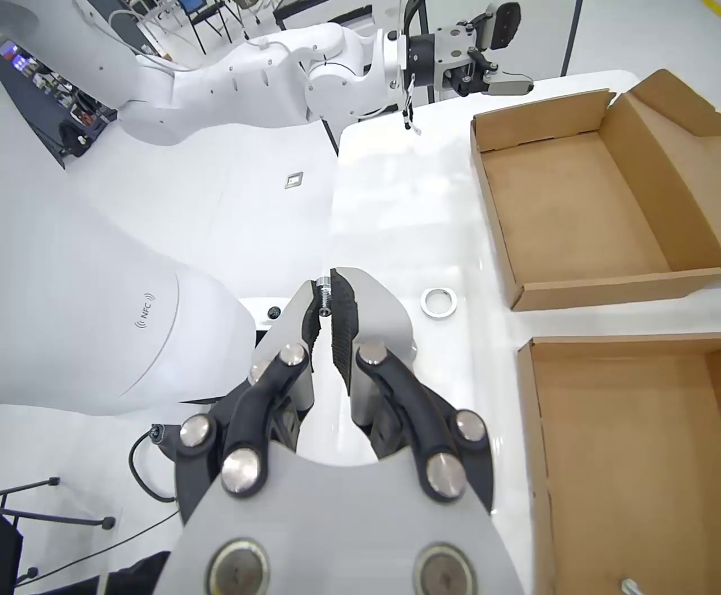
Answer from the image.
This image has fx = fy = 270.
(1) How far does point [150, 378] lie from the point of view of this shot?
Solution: Roughly 30.4 cm.
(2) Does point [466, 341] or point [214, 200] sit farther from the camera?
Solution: Point [214, 200].
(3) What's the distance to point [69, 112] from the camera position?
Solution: Roughly 285.1 cm.
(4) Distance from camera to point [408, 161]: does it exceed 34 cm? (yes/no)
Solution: Yes.
